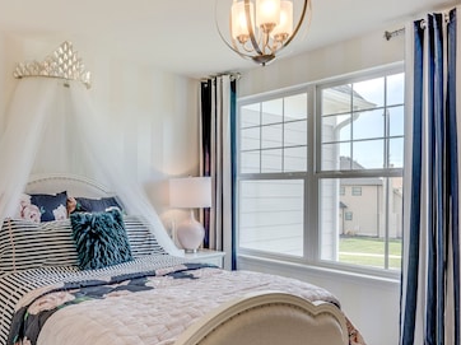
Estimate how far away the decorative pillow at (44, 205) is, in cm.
324.2
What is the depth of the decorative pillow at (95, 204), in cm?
344.9
